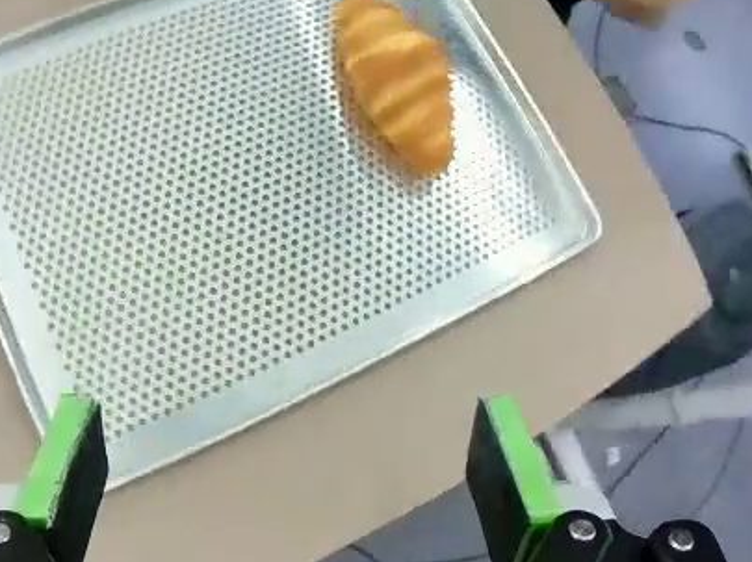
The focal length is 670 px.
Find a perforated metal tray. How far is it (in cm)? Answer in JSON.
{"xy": [175, 191], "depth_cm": 42.9}
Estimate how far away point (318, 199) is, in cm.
44.1
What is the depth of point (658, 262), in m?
0.468
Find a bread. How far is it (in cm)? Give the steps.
Pixel: (396, 80)
Edge pixels: (360, 110), (440, 44)
Span in pixels = √((440 − 360)² + (110 − 44)²) = 104 px
Physical span ≈ 7.1 cm
Distance from the camera = focal length × physical span ÷ span in pixels = 670 × 7.1 ÷ 104 = 45.7 cm
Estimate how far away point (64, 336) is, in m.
0.393
